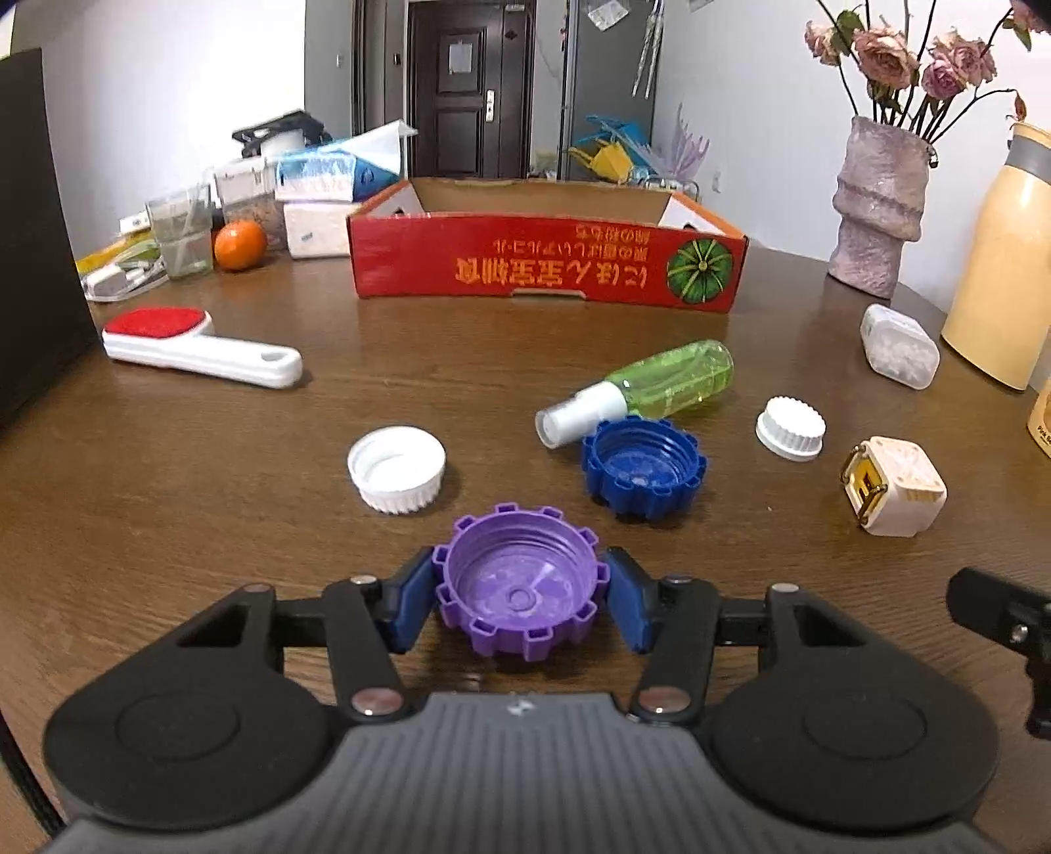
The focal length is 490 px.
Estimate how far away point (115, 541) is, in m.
0.17
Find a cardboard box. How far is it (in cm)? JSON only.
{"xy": [428, 235], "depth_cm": 36.2}
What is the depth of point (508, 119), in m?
3.99
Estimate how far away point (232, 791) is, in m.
0.04
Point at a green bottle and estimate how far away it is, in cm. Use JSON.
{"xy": [662, 383], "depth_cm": 24.7}
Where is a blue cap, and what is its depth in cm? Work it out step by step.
Position in the image: (644, 466)
Opposite edges: (582, 458), (703, 477)
Size in the image = √((703 - 582)² + (477 - 458)²) = 122 px
Real size ≈ 5.2 cm
Depth = focal length · real size / size in the image = 490 · 5.2 / 122 = 20.9 cm
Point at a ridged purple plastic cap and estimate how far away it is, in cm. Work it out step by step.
Position in the image: (523, 576)
Opposite edges: (440, 574), (605, 590)
Size in the image = √((605 - 440)² + (590 - 574)²) = 166 px
Real size ≈ 4.9 cm
Depth = focal length · real size / size in the image = 490 · 4.9 / 166 = 14.5 cm
